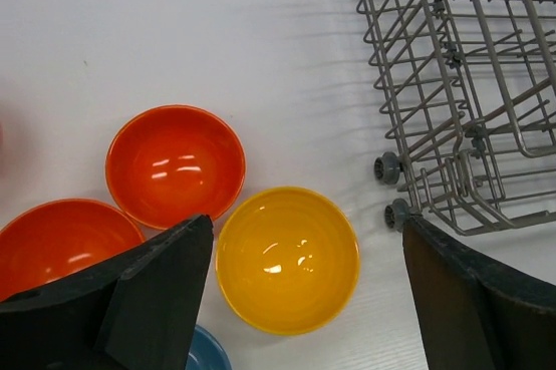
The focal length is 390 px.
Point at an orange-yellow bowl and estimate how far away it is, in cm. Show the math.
Pixel: (288, 259)
Edge pixels: (287, 187), (287, 335)
Apparent span = 335 − 187 = 148 px
Physical span ≈ 12.5 cm
Depth = focal length × physical span / apparent span = 390 × 12.5 / 148 = 32.9 cm
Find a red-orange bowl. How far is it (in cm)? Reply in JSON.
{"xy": [176, 164], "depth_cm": 35.2}
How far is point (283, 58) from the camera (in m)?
0.440
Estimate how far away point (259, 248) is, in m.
0.350
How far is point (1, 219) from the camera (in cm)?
32.8
